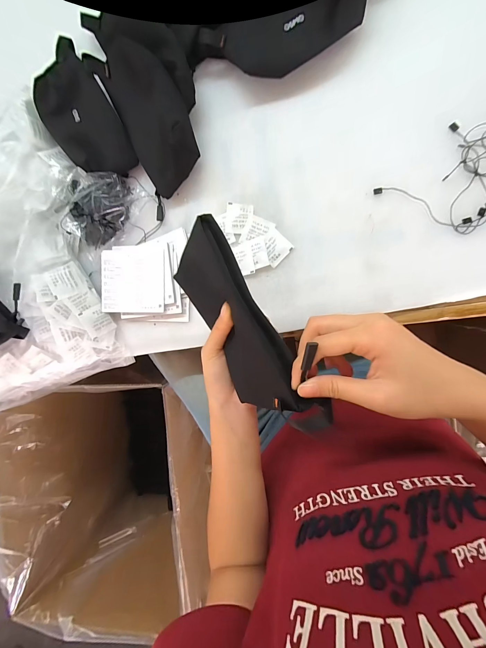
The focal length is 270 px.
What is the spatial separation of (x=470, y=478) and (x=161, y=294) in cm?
39.9

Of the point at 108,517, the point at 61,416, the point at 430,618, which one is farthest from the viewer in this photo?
the point at 108,517

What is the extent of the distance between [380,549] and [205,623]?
0.17 m

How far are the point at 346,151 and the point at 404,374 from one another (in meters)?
0.33

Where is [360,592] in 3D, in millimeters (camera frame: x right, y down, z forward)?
(79, 182, 183)

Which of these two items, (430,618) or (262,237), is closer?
(430,618)

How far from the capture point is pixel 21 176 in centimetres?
41.0

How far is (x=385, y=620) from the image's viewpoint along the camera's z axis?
6.63 inches

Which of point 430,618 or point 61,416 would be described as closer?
point 430,618

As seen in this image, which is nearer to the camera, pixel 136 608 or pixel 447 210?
pixel 447 210

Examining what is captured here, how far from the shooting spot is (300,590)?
198mm

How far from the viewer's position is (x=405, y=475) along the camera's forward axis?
254mm

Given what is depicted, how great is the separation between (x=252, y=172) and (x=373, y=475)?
40.5cm

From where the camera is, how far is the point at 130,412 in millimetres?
1109

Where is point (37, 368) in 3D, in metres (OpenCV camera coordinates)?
(-0.311, 0.067, 0.409)

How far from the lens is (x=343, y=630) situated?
170 millimetres

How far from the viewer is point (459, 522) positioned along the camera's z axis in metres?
0.20

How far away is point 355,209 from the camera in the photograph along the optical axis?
0.36 m

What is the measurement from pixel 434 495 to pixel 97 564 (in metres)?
1.07

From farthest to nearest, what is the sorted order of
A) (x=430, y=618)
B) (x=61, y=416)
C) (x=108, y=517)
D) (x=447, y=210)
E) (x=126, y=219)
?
(x=108, y=517)
(x=61, y=416)
(x=126, y=219)
(x=447, y=210)
(x=430, y=618)

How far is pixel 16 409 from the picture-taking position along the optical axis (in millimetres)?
735

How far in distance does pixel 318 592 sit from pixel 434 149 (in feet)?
1.58

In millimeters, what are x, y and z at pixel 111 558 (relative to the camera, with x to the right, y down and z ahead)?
(-426, 761, 876)
